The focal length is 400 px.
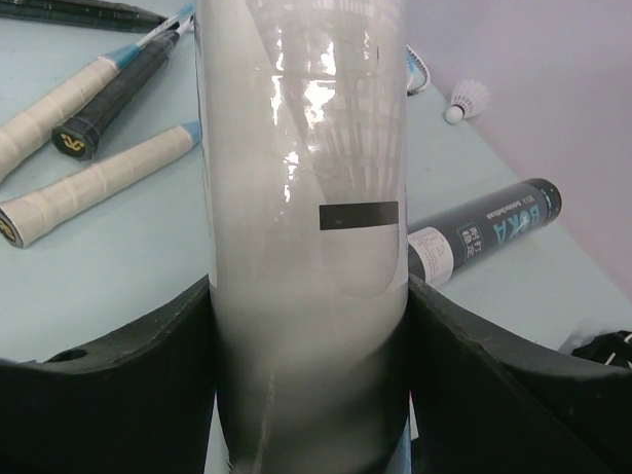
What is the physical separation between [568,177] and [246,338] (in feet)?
2.11

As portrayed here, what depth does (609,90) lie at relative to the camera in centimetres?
52.9

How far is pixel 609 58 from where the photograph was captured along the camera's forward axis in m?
0.52

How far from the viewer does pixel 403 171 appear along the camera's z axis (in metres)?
0.12

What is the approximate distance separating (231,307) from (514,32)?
665mm

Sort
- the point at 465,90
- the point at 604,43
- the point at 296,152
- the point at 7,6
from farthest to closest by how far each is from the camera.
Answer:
the point at 465,90
the point at 604,43
the point at 7,6
the point at 296,152

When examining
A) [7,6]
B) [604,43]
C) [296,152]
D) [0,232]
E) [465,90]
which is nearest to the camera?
[296,152]

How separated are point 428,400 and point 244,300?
57 mm

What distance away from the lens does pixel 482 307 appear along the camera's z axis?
0.43 meters

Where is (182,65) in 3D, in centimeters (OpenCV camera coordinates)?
(-14.4, -18.5, 43.0)

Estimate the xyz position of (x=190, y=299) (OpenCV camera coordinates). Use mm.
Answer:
(-35, 18, 114)

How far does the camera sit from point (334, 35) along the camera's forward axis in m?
0.10

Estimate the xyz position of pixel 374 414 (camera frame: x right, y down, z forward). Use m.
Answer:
(0.016, 0.047, 0.106)

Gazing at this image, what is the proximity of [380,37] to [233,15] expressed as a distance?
0.04 meters

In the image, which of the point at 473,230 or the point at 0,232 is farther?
the point at 473,230

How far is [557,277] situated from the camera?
525mm

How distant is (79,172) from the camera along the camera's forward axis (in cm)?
28.8

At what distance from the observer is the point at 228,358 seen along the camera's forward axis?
108mm

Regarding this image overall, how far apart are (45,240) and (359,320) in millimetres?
259

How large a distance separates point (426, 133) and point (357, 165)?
53.0 centimetres

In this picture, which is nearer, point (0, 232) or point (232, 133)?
point (232, 133)

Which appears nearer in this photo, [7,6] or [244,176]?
[244,176]

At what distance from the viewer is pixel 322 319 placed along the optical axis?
0.325ft
